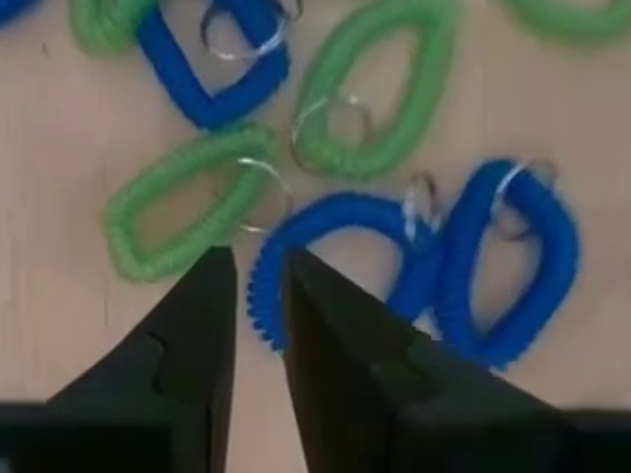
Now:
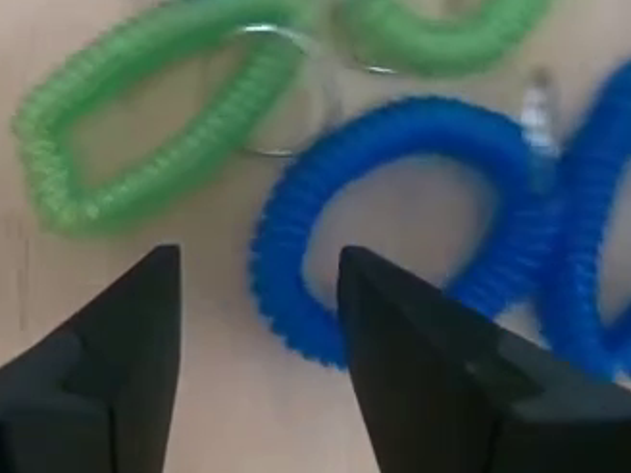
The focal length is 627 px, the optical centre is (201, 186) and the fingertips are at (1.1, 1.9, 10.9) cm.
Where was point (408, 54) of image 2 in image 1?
[337, 169]
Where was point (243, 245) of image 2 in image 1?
[243, 286]
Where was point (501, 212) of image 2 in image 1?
[405, 263]
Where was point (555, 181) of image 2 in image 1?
[436, 244]
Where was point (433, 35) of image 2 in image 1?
[351, 158]
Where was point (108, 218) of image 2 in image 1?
[159, 273]
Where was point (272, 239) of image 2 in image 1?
[261, 282]
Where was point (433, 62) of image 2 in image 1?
[353, 173]
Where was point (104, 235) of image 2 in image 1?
[157, 282]
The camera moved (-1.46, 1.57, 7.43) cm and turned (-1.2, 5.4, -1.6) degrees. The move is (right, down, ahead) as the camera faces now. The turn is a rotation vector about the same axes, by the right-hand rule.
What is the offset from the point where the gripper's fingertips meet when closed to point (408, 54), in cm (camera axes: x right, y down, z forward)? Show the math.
In image 1: (337, 169)
Lens distortion: small
Corrected for the turn = (337, 169) rotated by (1.2, -5.4, 1.6) degrees = (277, 159)
Shift in x = 277 - 408 = -131 px
Pixels from centre = 277 - 201 = 76 px
Depth = (focal length * move right - pixels from centre * move ahead) / shift = (627 * (-1.46) - 76 * 7.43) / (-131) = (-915.42 - 564.68) / (-131) = -1480.1 / (-131) = 11.3 cm
Right of the camera = (x - centre x) * depth / focal length = (408 - 201) * 11.3 / 627 = 3.7 cm
Down from the camera = (y - centre y) * depth / focal length = (54 - 186) * 11.3 / 627 = -2.4 cm
From the fingertips = (right, down, depth) - fingertips = (3.7, -2.4, 11.3) - (1.1, 1.9, 10.9) = (2.6, -4.3, 0.4) cm
If I closed now, would that point be between the fingertips? no
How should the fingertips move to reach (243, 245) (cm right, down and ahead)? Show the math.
In image 1: (243, 286)
Lens distortion: small
Corrected for the turn = (243, 286) rotated by (1.2, -5.4, 1.6) degrees = (181, 273)
Shift in x = 181 - 243 = -62 px
Pixels from centre = 181 - 201 = -20 px
Depth = (focal length * move right - pixels from centre * move ahead) / shift = (627 * (-1.46) - (-20) * 7.43) / (-62) = (-915.42 - (-148.6)) / (-62) = -766.82 / (-62) = 12.4 cm
Right of the camera = (x - centre x) * depth / focal length = (243 - 201) * 12.4 / 627 = 0.8 cm
Down from the camera = (y - centre y) * depth / focal length = (245 - 186) * 12.4 / 627 = 1.2 cm
From the fingertips = (right, down, depth) - fingertips = (0.8, 1.2, 12.4) - (1.1, 1.9, 10.9) = (-0.3, -0.7, 1.5) cm
If I closed now, would that point be between the fingertips? no
